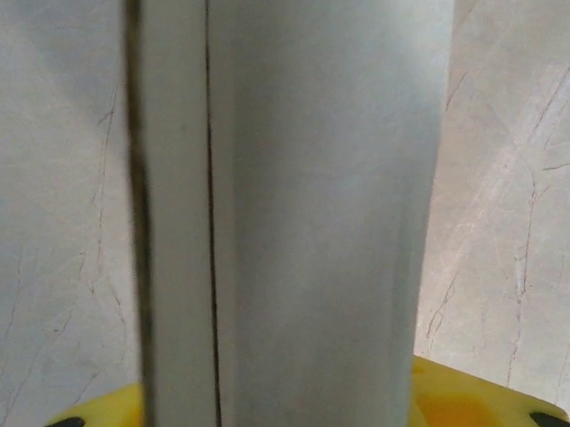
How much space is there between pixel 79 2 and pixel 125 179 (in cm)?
7.1

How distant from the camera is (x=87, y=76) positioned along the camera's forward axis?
17.3cm

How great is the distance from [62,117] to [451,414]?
17.4 centimetres

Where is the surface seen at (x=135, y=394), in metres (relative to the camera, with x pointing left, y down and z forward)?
(0.025, 0.030, 0.073)

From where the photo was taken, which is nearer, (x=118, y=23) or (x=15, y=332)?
(x=118, y=23)

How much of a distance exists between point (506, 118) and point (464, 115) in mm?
18

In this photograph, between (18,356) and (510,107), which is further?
(18,356)

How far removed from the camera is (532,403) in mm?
65

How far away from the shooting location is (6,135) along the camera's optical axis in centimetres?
17.8

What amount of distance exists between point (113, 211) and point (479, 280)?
0.525ft

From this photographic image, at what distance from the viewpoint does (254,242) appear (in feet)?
0.186

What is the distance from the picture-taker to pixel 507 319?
0.612 ft

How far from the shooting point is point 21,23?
17.0 cm

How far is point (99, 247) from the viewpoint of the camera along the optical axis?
0.184 meters

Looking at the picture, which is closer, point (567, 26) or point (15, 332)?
point (567, 26)

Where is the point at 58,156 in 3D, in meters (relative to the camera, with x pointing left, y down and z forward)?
(0.093, -0.023, 0.179)

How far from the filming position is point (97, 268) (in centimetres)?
18.6

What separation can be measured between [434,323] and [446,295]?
14 millimetres

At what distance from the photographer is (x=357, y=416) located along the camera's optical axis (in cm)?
6.1

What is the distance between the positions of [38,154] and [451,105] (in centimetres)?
17.1

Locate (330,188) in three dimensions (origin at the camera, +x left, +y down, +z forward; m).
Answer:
(-0.006, -0.003, 0.057)
